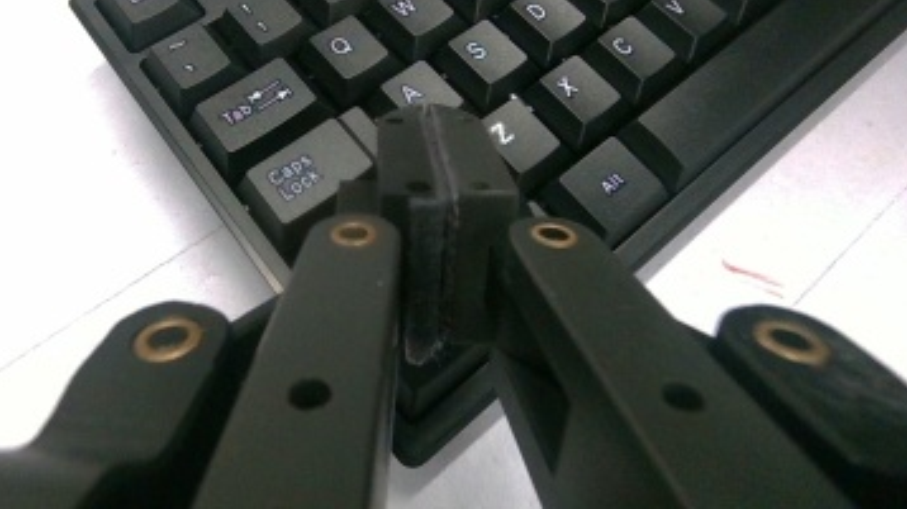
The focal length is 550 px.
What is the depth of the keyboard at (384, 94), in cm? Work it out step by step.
Physical size ≈ 15.6 cm
Endpoints: (135, 94), (827, 94)
Size in pixels = 827 − 135 = 692 px
Depth = focal length × physical size ÷ size in pixels = 550 × 15.6 ÷ 692 = 12.4 cm
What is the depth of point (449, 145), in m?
0.088
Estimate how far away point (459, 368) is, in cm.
9.4
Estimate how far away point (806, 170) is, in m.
0.132
